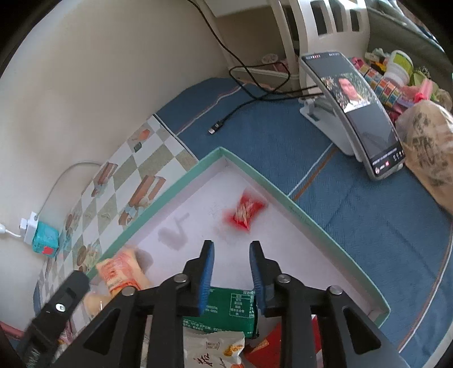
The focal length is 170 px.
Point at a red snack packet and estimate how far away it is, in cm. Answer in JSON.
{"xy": [250, 205], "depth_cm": 17.6}
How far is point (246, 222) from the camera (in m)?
0.169
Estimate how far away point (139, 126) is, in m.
0.355
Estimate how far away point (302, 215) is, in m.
0.130
